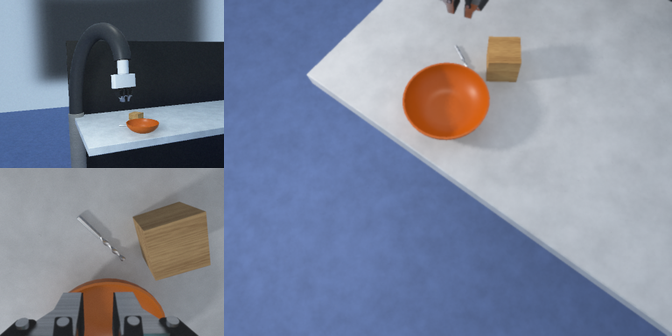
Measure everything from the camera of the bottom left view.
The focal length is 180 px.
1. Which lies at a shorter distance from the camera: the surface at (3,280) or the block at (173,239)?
The block at (173,239).
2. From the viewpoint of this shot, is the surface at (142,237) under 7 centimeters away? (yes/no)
No.
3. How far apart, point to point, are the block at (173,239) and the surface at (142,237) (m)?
0.03 meters.
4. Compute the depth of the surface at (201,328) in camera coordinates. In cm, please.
27 centimeters.
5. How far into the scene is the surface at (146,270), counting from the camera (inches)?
9 inches.
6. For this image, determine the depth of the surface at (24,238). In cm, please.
19 centimeters.
